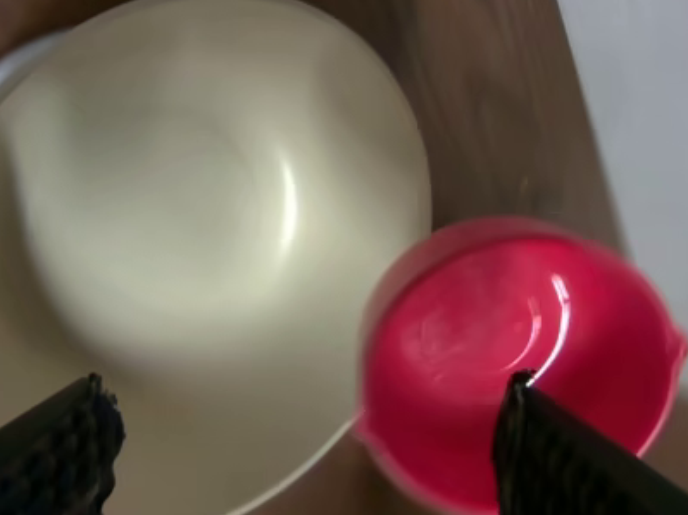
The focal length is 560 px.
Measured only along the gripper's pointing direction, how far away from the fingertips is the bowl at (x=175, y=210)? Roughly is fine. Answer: Roughly 13cm ahead of the tips.
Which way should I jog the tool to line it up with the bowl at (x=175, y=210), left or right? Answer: From what I can see, left.
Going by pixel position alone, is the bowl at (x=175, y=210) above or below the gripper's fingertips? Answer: In the photo, the bowl at (x=175, y=210) is above the gripper's fingertips.
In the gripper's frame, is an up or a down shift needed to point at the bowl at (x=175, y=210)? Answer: It's down in the gripper's frame.
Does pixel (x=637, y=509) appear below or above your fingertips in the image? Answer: In the image, pixel (x=637, y=509) is below the fingertips.
